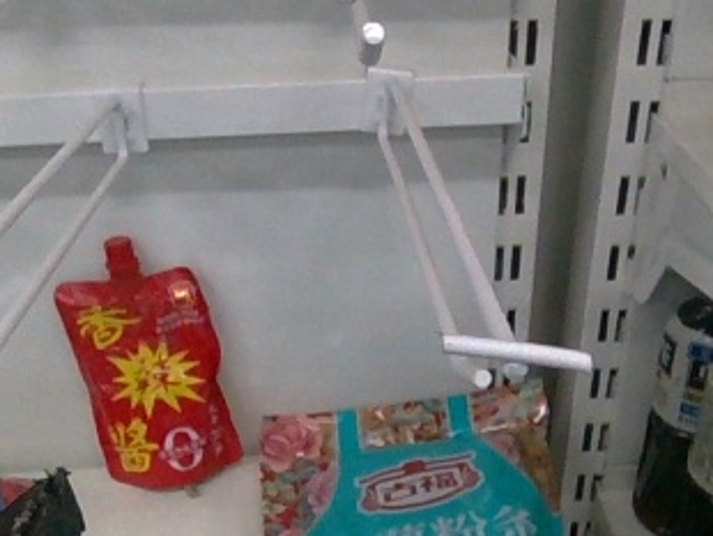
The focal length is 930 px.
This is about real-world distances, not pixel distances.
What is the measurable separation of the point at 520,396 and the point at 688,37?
26.1 cm

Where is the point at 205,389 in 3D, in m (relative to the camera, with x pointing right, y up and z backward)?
(-0.099, -0.082, -0.613)

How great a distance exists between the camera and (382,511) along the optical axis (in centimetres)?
55.3

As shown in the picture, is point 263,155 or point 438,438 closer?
point 263,155

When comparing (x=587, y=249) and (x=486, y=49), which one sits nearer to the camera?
(x=486, y=49)

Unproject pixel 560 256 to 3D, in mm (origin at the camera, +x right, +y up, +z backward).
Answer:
(143, 7, -648)

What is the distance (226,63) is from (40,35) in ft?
0.329

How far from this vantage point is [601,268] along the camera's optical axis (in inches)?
24.45

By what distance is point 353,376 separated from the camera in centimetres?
64.4

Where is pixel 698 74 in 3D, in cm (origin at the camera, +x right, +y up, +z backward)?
(20.6, 11.6, -56.0)

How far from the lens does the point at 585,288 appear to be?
2.073 ft

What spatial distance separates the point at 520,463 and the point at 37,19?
0.386 meters

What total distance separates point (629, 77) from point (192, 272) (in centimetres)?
29.5

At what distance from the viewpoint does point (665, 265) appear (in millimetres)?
554

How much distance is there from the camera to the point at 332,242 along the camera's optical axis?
595 mm

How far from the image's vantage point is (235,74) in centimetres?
52.8

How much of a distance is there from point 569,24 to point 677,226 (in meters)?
0.142

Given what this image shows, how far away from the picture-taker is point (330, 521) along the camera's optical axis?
564mm

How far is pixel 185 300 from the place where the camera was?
0.590 meters

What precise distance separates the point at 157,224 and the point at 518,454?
0.899ft

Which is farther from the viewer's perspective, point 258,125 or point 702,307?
point 702,307
